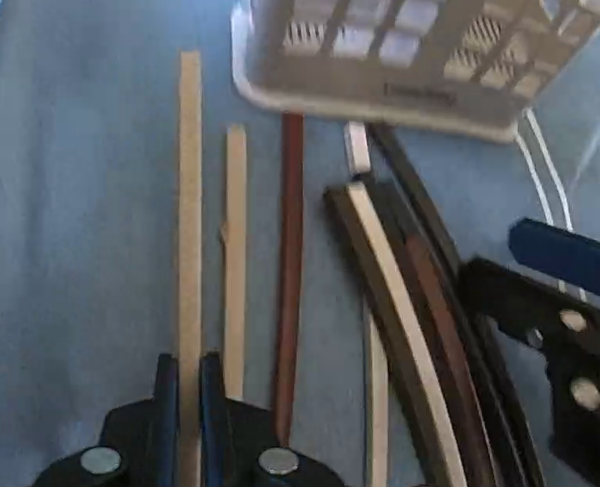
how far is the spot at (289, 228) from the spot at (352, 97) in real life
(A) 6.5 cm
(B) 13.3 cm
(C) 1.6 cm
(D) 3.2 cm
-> A
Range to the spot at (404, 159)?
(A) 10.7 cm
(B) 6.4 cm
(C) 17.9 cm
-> C
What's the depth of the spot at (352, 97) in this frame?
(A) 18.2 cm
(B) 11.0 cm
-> A
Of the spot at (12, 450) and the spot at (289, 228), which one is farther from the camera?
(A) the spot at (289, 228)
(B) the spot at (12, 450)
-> A
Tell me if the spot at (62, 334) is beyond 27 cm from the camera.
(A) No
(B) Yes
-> A
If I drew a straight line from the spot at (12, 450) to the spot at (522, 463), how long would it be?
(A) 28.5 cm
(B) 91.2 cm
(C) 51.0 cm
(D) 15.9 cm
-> D
